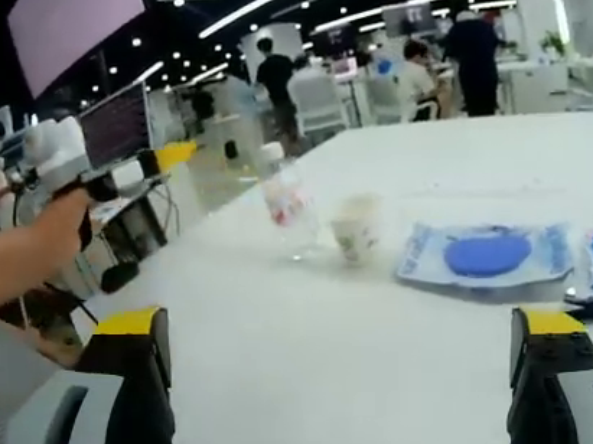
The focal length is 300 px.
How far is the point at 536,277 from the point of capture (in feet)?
0.785

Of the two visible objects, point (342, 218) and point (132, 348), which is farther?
point (342, 218)

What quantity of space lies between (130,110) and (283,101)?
272.5cm

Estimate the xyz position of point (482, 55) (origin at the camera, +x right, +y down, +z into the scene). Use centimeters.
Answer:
(153.2, -135.7, 191.7)

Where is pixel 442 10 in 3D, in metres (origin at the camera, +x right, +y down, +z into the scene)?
(2.629, -3.870, 4.182)

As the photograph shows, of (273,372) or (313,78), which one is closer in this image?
(273,372)

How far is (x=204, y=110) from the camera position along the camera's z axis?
15.205ft

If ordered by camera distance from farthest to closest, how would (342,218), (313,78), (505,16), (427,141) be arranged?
(505,16) > (313,78) > (427,141) > (342,218)

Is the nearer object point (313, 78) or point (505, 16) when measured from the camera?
point (313, 78)

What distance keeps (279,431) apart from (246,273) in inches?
11.13

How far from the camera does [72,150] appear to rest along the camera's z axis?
0.245 m

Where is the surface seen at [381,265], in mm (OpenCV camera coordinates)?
(112, 60, 395)

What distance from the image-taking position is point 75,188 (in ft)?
0.846

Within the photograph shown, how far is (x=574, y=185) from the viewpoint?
0.360 m

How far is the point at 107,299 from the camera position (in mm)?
505

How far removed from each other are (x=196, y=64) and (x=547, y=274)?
5.658m

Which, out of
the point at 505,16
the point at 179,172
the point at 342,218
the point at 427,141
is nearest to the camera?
the point at 342,218

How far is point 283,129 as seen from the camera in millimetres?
3287

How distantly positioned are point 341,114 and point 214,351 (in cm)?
280.1

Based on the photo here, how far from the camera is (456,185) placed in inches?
20.47

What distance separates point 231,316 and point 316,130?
2.721 m

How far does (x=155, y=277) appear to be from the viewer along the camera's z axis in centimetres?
54.1

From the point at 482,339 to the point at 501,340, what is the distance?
0.019m
